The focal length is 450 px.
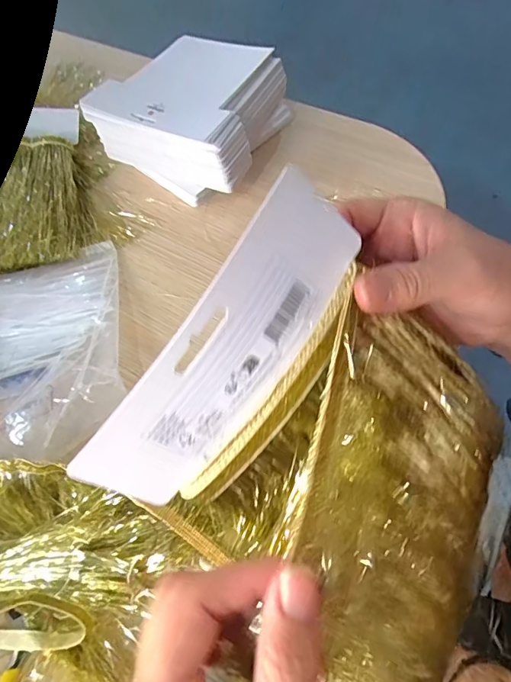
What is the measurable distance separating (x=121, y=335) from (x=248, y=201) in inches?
8.14

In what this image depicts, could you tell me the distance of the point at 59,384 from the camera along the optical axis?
39.3 cm

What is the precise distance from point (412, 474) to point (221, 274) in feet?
0.41

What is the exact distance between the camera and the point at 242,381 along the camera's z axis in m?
0.20

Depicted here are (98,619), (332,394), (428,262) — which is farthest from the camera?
(98,619)

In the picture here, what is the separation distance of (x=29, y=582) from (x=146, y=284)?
26.9cm

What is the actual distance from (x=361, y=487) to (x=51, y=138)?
0.54 metres

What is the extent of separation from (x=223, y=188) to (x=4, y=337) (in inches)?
10.37

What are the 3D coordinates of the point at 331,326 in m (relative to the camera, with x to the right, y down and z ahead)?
(0.034, -0.006, 0.202)

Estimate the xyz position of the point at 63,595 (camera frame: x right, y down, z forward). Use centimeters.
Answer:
(-12.9, 17.1, 30.1)

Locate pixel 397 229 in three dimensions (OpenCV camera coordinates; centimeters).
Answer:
(7.5, -5.9, 23.7)

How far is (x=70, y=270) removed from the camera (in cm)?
45.7

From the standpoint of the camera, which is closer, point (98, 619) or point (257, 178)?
point (98, 619)

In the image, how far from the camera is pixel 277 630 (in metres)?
0.15

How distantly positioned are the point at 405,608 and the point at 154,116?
0.48m

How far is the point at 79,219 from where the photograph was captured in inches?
19.43

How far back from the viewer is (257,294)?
0.19 m

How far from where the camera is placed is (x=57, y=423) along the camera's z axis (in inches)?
14.69

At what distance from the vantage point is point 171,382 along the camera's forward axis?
0.19m

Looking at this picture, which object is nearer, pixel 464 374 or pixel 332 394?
pixel 332 394

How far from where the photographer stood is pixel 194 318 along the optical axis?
0.599 ft

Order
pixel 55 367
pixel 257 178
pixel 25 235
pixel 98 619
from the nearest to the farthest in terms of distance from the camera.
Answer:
pixel 98 619 < pixel 55 367 < pixel 25 235 < pixel 257 178

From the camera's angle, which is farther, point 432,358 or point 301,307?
point 432,358
